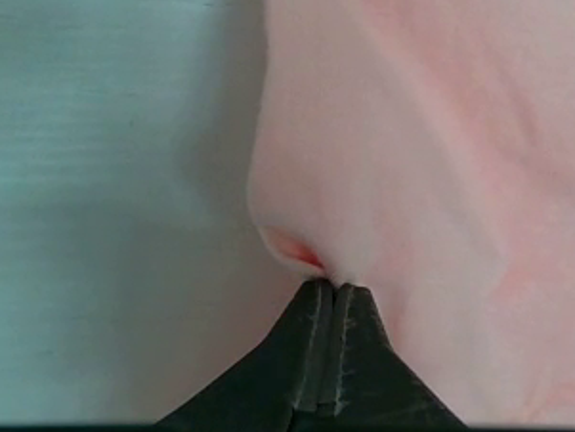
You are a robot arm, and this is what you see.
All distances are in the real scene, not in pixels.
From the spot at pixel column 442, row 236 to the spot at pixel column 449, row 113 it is 3.1 cm.
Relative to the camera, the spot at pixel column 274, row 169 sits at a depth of 16.9 cm.
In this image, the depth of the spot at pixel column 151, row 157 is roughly 16.8 cm.
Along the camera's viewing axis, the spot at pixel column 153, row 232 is 17.5 cm out.
